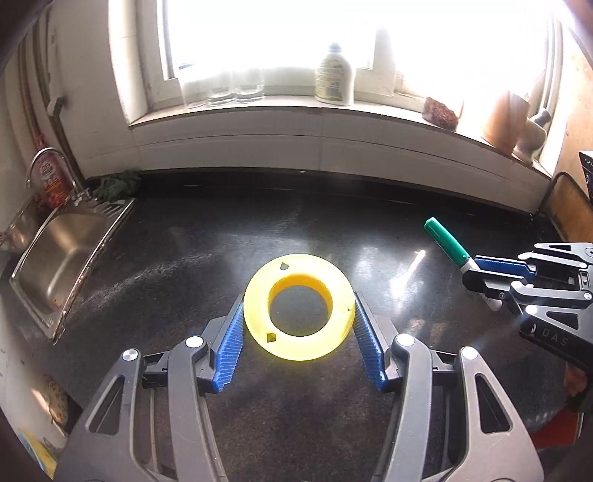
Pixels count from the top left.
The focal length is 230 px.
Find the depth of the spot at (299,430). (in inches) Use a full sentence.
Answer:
In this image, the depth of the spot at (299,430) is roughly 7.3 in.
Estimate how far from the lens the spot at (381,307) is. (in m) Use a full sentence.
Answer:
Seen from the camera, the spot at (381,307) lies at a depth of 0.289 m.
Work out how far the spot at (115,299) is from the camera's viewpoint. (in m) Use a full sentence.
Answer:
In camera coordinates, the spot at (115,299) has a depth of 0.281 m.
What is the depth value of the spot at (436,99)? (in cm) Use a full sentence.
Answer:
The distance from the camera to the spot at (436,99) is 33.7 cm.
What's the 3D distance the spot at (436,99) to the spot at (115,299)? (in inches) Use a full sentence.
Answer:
The straight-line distance between the spot at (436,99) and the spot at (115,299) is 27.9 in.
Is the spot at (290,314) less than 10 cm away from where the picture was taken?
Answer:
No.
